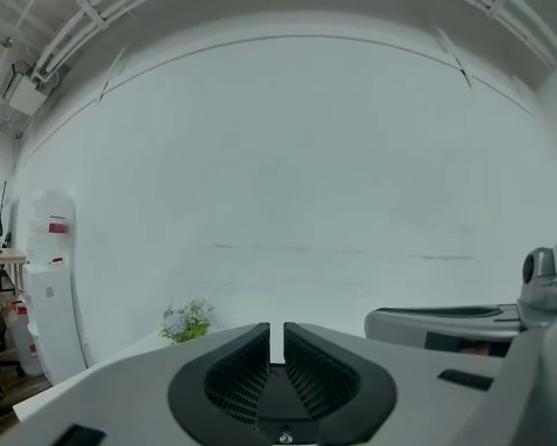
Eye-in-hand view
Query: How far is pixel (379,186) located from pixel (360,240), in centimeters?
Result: 19.5
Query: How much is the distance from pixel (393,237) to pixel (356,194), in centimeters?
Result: 18.6
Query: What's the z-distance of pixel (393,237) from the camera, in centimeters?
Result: 51.9
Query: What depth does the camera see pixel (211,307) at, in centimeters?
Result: 51.0
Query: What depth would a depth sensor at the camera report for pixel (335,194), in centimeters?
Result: 55.8
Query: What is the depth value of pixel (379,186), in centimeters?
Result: 54.5
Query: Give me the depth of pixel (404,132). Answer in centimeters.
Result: 55.9
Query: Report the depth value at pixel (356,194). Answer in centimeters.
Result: 55.0
